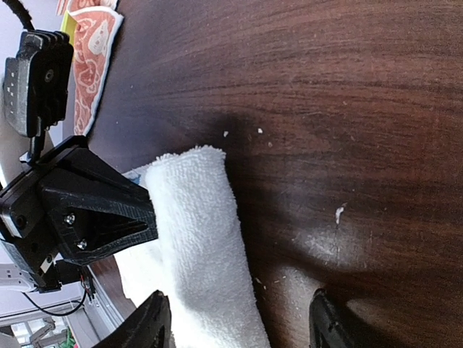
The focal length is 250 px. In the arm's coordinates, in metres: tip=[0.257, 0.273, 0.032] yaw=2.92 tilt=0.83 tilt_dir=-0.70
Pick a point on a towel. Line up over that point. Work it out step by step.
Towel: at (197, 262)
Spot straight below the gripper: (256, 294)
Gap right in the image ≈ -0.015 m
Gap up in the image ≈ 0.018 m
Image right, in the arm's axes = (cos(yaw), sin(yaw)) = (cos(2.92), sin(2.92)) = (-0.976, 0.220)
Image up, in the arm's axes = (-sin(yaw), cos(yaw)) = (-0.220, -0.976)
Move = gap right * image right + gap up * image up = -0.015 * (-0.976, 0.220) + 0.018 * (-0.220, -0.976) = (0.011, -0.021) m
Goal = tip + move = (0.257, 0.273) + (0.011, -0.021) = (0.268, 0.252) m
Length of the move = sqrt(0.011^2 + (-0.021)^2) = 0.024 m
Lined up before the move (within 0.02 m)? 0.024 >= 0.02, so no
